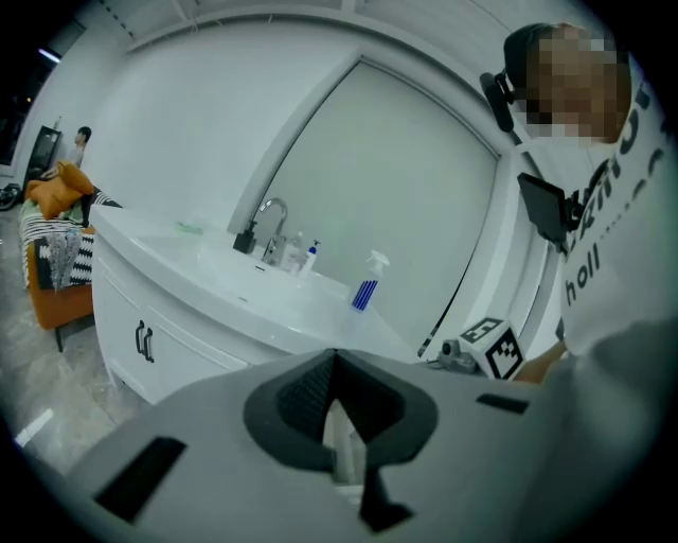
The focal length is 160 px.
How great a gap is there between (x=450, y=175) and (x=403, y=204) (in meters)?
0.510

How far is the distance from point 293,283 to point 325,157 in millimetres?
757

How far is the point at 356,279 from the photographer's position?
3.211 ft

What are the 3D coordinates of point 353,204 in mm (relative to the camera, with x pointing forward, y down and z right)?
(895, -395, 99)

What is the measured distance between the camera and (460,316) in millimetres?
994

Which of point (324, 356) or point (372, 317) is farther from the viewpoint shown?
point (372, 317)

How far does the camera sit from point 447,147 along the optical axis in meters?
0.893

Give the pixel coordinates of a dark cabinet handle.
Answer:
[146, 343]

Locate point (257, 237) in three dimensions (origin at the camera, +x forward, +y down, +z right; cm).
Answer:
(85.3, -19.7, -44.9)

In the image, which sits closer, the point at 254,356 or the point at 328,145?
the point at 254,356

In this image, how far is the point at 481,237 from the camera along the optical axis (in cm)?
103.2

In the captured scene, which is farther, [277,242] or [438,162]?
[438,162]

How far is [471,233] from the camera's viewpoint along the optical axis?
3.395 ft

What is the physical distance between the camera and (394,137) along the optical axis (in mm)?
845

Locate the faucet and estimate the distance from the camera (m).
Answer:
(272,250), 0.619 m

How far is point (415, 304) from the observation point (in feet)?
3.529

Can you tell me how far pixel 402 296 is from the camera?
1.045m

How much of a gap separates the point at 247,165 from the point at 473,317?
5.516 ft

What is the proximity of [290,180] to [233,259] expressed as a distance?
557 mm
